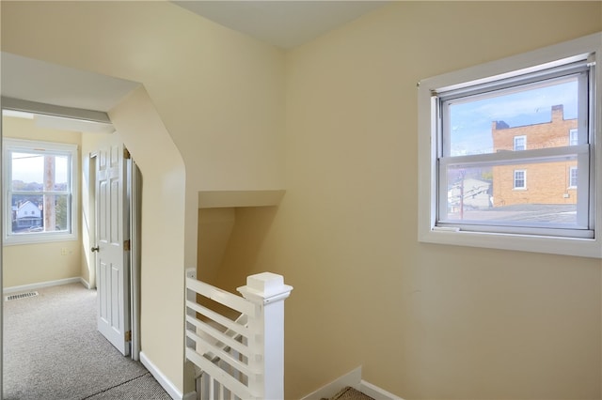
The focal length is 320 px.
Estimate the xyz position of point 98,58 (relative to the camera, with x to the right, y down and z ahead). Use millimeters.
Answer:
(-1085, -758, 1693)

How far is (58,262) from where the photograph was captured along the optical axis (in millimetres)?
4844

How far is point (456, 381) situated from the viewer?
5.64ft

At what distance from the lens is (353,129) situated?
2131mm

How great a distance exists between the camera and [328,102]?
228 cm

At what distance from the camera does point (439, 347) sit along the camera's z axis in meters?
1.78

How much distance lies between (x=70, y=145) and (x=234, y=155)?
4025 millimetres

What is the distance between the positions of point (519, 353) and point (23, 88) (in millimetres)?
3068

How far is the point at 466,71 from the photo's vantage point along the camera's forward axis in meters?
1.63

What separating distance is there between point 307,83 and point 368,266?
4.70ft

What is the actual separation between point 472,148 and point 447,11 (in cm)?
75

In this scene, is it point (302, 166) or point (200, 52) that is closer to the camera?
point (200, 52)

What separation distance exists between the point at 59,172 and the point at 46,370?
3.36 m

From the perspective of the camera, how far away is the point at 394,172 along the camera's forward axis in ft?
6.34

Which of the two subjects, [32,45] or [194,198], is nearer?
[32,45]

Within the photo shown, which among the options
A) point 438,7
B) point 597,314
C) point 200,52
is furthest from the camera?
point 200,52

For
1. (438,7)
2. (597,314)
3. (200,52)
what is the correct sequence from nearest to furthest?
1. (597,314)
2. (438,7)
3. (200,52)

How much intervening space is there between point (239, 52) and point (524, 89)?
179 centimetres

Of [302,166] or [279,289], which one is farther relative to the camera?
[302,166]

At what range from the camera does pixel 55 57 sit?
1.57 meters

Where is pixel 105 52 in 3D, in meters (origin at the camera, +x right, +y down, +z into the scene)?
(-1.06, -0.80, 1.71)

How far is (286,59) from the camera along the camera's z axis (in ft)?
8.46

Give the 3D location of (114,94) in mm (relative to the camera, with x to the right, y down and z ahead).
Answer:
(-1189, -674, 2014)
